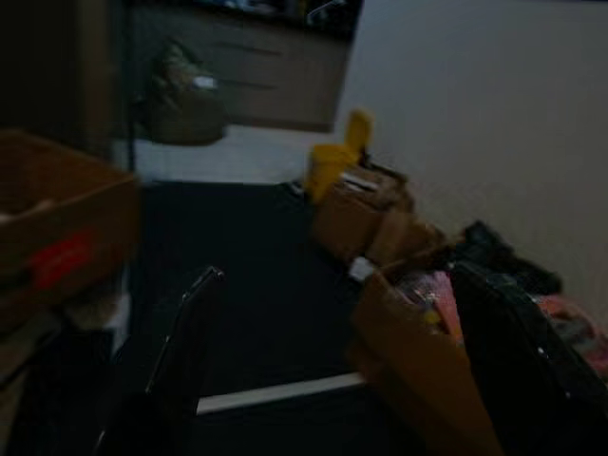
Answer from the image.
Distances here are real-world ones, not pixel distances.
**What's the distance between the spot at pixel (349, 425) and the spot at pixel (18, 282)?**
approx. 72.8 cm

**Find the real distance, not the image one, between the spot at pixel (327, 398) and the spot at pixel (87, 158).**
approx. 76.3 cm

**Seen from the camera, which is farther off, the spot at pixel (97, 171) or the spot at pixel (349, 425)?**
the spot at pixel (349, 425)

**distance from camera to the spot at pixel (420, 407)?**
approx. 90.7 cm

**Camera-to-spot at pixel (18, 282) range?**
approx. 51.7 cm

**Depth of the spot at pixel (205, 299) from the viewer?**
approx. 9.5 cm

